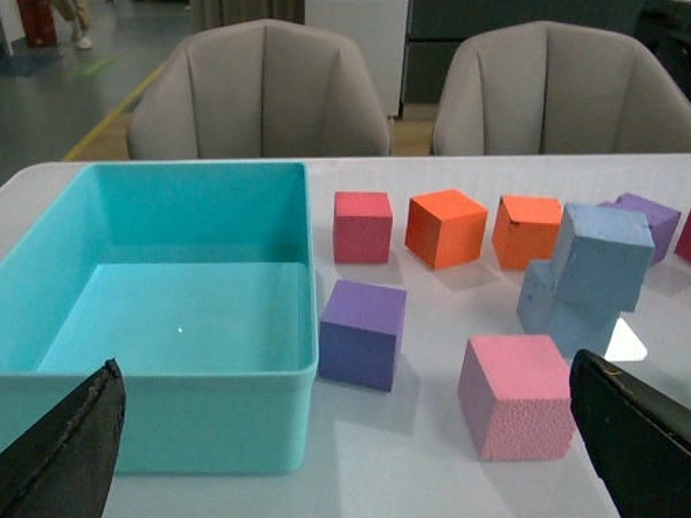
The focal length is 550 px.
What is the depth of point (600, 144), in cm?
102.3
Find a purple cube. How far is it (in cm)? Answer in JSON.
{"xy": [361, 334], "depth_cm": 40.7}
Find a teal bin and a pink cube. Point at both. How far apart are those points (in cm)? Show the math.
Teal bin: at (208, 425), depth ≈ 33.4 cm
Pink cube: at (513, 394), depth ≈ 34.5 cm
Difference across the image ≈ 19.3 cm
Depth difference = 34.5 - 33.4 = 1.1 cm
Straight-line distance = √(difference across the image² + depth difference²) = √(19.3² + 1.1²) = 19.3 cm
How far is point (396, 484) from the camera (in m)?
0.36
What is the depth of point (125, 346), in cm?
48.7
